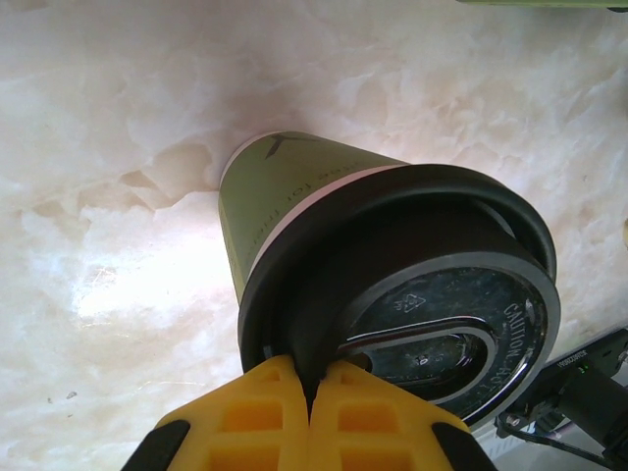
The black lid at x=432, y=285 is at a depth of 8.4 centimetres.
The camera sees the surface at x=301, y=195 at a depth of 9.6 centimetres.
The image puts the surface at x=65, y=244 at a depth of 16.9 centimetres.
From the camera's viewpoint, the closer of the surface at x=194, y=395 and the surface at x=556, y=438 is the surface at x=194, y=395.
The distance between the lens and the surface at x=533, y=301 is 9.2 centimetres.
